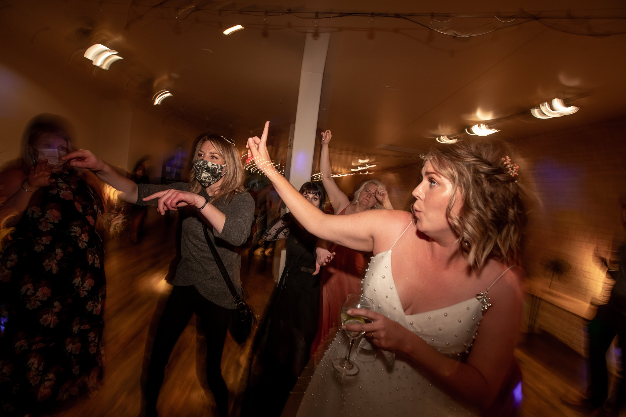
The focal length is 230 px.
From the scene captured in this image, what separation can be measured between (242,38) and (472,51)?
2.14m

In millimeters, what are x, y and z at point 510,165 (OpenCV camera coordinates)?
(669, -147, 790)

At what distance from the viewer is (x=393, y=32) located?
1.96m

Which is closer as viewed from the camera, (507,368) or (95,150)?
(507,368)

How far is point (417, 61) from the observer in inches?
89.2

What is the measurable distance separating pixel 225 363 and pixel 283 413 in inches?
42.7

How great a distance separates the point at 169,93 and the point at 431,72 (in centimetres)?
298

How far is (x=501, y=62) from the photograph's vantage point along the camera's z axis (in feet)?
7.00

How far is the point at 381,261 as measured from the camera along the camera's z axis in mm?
917

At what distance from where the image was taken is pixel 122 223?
393cm

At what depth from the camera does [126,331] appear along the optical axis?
87.3 inches

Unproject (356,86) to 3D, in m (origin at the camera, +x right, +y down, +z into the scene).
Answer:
(0.53, -1.47, 2.81)

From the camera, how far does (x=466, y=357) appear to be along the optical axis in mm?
805

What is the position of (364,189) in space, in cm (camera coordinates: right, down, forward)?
(46, -17, 211)

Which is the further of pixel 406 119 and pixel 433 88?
pixel 406 119

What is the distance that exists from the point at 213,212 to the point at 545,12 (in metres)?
2.56

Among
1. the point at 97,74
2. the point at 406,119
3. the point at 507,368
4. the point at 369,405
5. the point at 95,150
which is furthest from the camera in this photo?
the point at 406,119

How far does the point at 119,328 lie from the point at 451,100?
4333mm

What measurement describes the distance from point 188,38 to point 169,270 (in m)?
2.33

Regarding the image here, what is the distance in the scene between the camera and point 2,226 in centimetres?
109

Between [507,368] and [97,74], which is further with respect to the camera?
[97,74]

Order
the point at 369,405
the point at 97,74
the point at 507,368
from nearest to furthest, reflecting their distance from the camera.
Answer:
1. the point at 507,368
2. the point at 369,405
3. the point at 97,74

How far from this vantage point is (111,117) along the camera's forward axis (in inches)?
84.6
